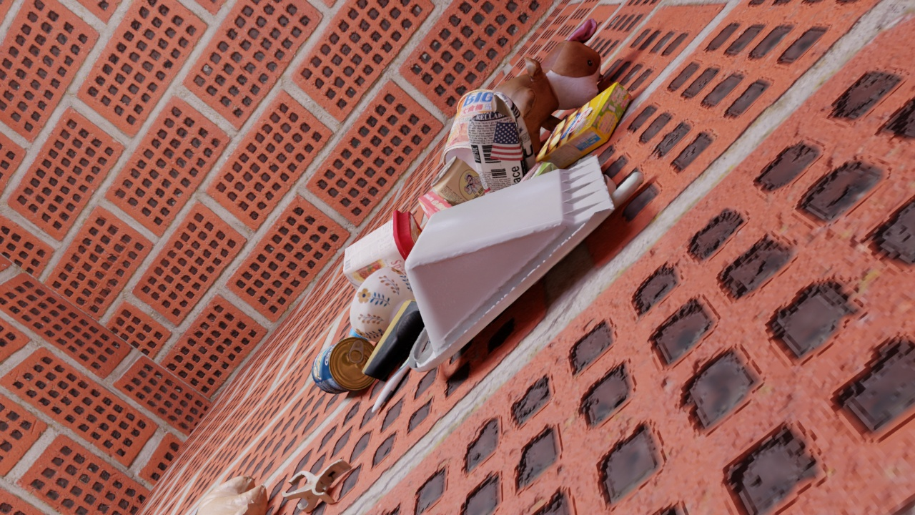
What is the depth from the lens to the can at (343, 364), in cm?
97.7
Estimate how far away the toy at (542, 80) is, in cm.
99.4
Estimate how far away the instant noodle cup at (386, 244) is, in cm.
104.5
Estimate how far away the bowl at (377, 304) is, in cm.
95.5
